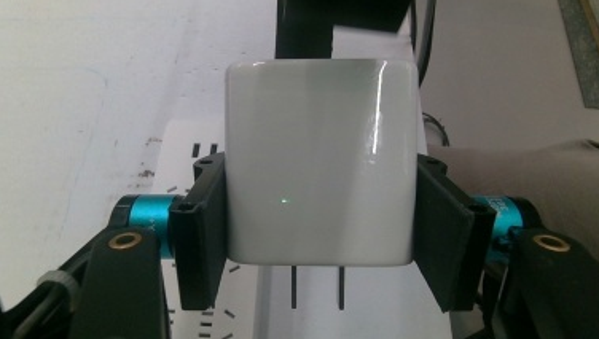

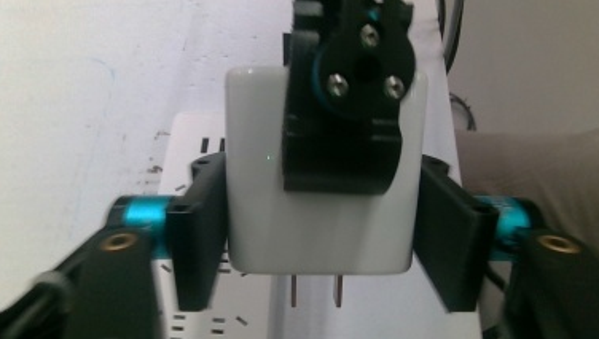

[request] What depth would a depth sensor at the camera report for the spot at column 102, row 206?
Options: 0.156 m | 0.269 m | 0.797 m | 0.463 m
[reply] 0.269 m
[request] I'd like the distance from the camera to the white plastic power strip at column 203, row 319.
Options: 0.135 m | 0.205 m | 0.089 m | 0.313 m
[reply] 0.205 m
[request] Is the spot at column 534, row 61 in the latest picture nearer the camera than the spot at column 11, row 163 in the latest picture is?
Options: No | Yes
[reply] No
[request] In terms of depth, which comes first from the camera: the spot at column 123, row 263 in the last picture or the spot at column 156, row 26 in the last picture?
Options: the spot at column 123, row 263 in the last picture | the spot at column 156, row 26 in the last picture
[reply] the spot at column 123, row 263 in the last picture
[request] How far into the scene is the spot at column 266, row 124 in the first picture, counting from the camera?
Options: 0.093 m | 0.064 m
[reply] 0.093 m
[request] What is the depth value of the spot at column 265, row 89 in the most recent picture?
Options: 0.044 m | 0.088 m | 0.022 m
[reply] 0.088 m
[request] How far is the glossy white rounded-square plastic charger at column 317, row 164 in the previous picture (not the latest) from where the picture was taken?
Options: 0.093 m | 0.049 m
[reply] 0.093 m
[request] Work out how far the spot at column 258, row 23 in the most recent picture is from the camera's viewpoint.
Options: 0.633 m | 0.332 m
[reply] 0.332 m
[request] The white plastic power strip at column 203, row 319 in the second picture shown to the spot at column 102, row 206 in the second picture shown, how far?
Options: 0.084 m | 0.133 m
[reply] 0.133 m
